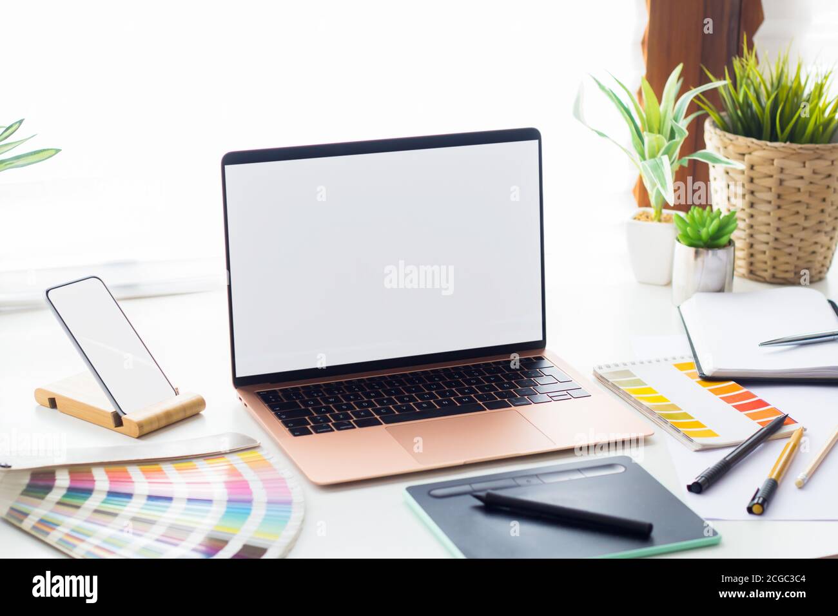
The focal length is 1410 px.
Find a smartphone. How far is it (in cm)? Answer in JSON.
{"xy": [109, 345], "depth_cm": 120.7}
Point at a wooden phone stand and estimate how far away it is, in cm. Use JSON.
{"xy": [104, 412], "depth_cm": 117.8}
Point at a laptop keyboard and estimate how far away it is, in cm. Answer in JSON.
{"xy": [418, 396], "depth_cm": 121.0}
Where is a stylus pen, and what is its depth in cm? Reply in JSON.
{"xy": [566, 513], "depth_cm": 102.9}
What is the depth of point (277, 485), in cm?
107.9
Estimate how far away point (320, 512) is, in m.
1.054
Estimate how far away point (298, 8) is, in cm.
149.7
